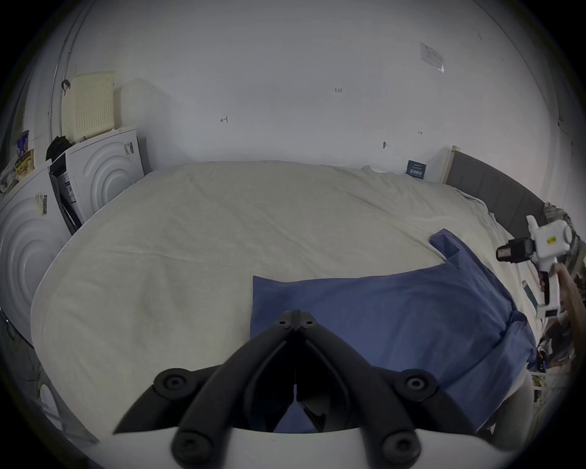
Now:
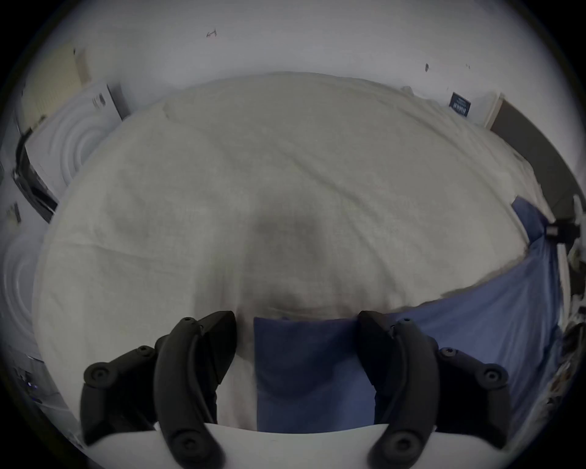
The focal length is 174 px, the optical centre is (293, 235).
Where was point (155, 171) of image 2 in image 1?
[204, 226]
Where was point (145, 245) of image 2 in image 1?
[206, 257]
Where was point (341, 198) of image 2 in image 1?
[293, 244]
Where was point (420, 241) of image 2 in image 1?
[328, 259]
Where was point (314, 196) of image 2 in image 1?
[282, 243]
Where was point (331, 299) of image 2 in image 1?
[285, 275]
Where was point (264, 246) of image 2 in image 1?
[262, 259]
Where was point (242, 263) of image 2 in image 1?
[253, 264]
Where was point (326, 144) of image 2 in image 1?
[290, 222]
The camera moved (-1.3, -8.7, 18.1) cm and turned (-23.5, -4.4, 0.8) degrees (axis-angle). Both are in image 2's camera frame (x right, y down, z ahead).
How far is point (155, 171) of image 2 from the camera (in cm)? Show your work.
Match in image 1: (204, 226)
Lens distortion: too large to triangulate
Depth ≈ 14.9 cm
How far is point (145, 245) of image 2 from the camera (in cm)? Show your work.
Match in image 1: (206, 257)
Lens distortion: too large to triangulate
Depth ≈ 10.9 cm
